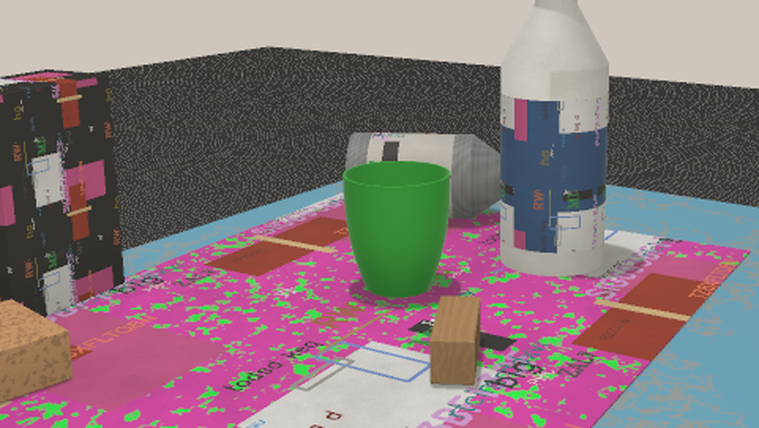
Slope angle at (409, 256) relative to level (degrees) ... 78
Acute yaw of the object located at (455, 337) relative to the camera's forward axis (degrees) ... 9
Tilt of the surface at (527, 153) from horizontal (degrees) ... 90
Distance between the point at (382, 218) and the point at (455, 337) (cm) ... 11.2
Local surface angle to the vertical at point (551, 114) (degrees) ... 0
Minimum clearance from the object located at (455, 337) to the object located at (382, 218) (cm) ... 5.2
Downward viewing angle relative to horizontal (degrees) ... 16
